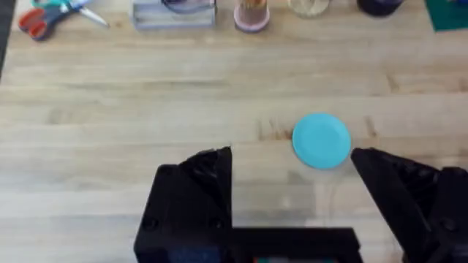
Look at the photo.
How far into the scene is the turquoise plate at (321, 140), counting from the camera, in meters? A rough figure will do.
Approx. 0.53 meters
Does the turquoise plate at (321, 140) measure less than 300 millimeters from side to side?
Yes
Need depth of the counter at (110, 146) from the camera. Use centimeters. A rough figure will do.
Approx. 54 centimeters
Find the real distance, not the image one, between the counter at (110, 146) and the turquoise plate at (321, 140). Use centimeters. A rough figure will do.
Approx. 43 centimeters
